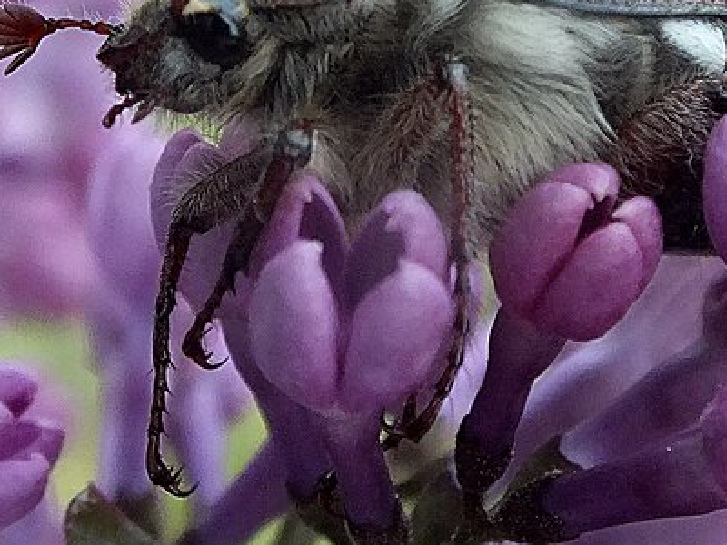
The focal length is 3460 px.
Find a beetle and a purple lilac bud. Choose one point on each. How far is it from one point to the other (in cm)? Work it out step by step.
Beetle: at (469, 57), depth ≈ 11.3 cm
Purple lilac bud: at (349, 326), depth ≈ 10.7 cm
Offset in the image plane ≈ 0.9 cm
Depth offset = 11.3 - 10.7 = 0.6 cm
Total distance = sqrt(offset in the image plane^2 + depth offset^2) = sqrt(0.9^2 + 0.6^2) = 1.1 cm
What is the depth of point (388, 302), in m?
0.106
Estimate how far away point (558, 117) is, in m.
0.112
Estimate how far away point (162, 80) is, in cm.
11.4
